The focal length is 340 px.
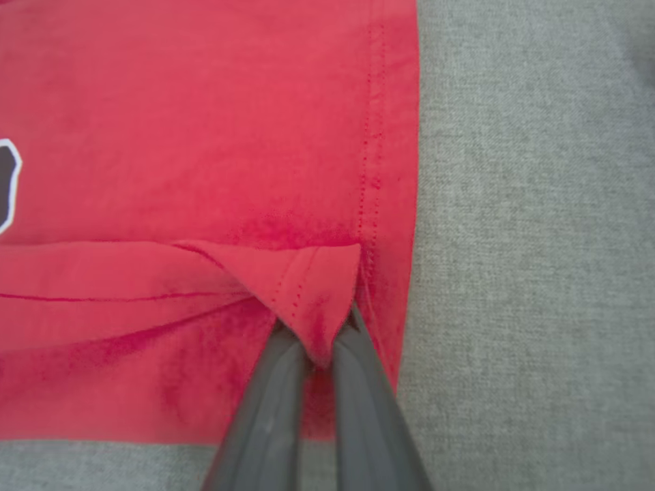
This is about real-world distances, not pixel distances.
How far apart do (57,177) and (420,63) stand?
141mm

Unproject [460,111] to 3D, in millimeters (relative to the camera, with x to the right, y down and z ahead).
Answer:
(47, -47, 117)

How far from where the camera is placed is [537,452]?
0.087 metres

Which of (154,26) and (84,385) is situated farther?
(154,26)

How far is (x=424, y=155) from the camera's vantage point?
0.113m

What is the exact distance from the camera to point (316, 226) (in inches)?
4.18

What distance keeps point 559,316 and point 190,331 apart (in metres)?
0.108

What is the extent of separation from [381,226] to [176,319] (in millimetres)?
68

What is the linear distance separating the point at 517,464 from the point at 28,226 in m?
0.172

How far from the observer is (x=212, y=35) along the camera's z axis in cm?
13.2

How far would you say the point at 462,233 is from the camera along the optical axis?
10.4 cm

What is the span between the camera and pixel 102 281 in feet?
0.333

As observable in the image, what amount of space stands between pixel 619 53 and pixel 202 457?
20.0 cm

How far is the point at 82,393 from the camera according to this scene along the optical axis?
101 millimetres

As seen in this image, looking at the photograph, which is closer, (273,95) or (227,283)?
(227,283)

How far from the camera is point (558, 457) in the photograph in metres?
0.086

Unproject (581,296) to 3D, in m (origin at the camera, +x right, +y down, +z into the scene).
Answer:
(0.074, 0.015, 0.096)

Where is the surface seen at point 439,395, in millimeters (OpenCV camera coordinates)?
(31, 42, 93)

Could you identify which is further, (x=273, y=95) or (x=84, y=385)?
(x=273, y=95)

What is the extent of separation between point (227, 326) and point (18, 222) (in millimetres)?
89

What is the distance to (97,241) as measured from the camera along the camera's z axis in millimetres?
112
